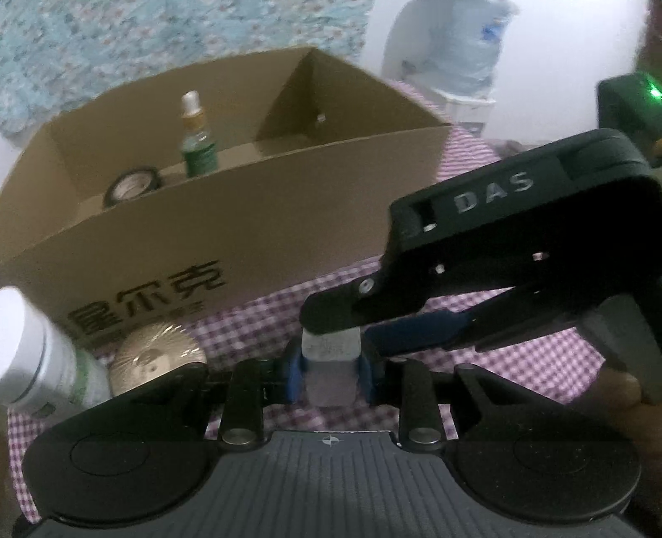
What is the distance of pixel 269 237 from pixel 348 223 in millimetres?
53

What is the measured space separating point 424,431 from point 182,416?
0.059 meters

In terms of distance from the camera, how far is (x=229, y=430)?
63 millimetres

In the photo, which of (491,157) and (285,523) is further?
(491,157)

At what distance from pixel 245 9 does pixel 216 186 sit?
85.7cm

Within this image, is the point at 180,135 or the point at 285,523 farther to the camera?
the point at 180,135

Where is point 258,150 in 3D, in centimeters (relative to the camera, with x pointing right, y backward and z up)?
(-8.1, -32.6, 13.2)

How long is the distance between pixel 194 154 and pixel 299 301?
0.154 m

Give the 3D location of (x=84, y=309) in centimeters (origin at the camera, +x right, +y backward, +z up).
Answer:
(-14.3, -14.1, -2.3)

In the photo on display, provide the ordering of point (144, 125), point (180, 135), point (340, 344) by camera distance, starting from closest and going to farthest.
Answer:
point (340, 344) → point (144, 125) → point (180, 135)

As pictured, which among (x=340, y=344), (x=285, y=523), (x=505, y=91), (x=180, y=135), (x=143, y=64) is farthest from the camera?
(x=505, y=91)

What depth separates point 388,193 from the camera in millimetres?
194

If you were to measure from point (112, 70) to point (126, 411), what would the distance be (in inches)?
38.48

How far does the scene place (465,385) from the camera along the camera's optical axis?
81 millimetres

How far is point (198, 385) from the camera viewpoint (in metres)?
0.082

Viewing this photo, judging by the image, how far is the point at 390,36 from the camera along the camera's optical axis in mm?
830

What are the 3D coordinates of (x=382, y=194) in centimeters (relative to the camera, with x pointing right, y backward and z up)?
(3.2, -19.1, 4.7)

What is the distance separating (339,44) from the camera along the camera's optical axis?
80.1 cm

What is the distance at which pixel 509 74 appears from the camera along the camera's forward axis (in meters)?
1.030

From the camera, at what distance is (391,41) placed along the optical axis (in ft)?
2.784

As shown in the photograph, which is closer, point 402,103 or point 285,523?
point 285,523

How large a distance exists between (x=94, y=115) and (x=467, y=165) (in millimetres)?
422

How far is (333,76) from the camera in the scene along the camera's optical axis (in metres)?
0.261
